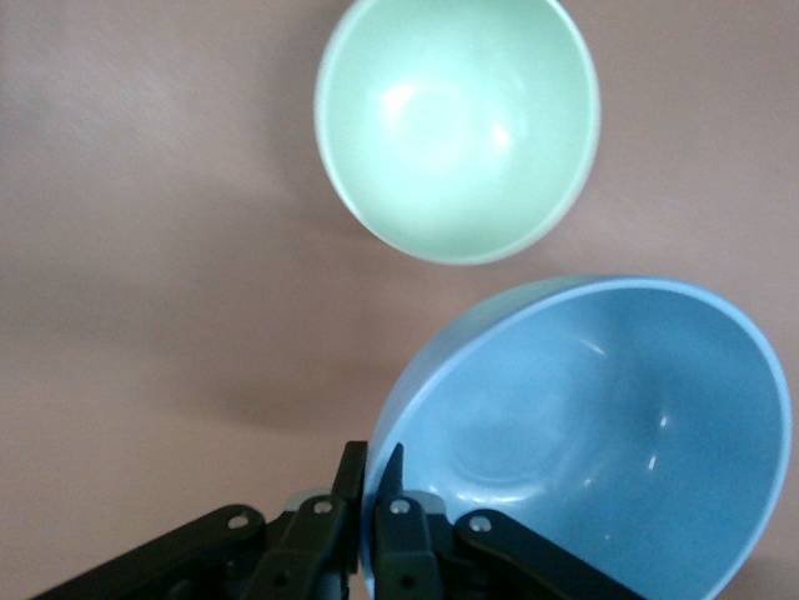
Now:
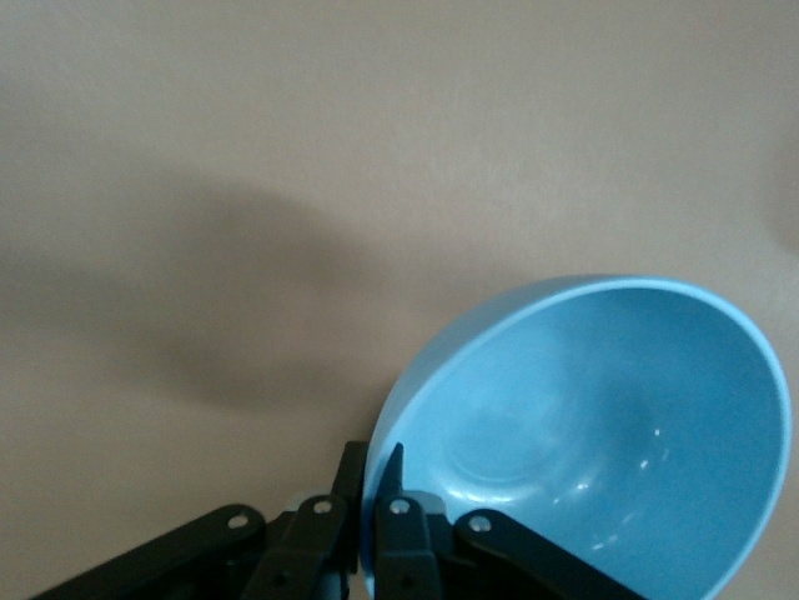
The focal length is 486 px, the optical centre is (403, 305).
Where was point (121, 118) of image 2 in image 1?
hidden
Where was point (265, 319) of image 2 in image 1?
hidden
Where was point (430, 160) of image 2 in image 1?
hidden
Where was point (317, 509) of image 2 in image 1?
on the gripper
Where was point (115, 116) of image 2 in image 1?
hidden
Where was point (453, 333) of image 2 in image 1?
moved
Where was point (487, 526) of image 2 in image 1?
on the gripper
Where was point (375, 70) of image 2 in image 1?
hidden
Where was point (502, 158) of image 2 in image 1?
hidden
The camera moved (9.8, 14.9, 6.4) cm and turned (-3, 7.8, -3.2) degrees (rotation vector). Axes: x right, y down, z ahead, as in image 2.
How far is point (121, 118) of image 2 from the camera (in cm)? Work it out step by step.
In image 1: hidden, so can't triangulate
Estimated depth ≈ 25.1 cm
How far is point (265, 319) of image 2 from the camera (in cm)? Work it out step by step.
In image 1: hidden, so can't triangulate
Estimated depth ≈ 30.3 cm
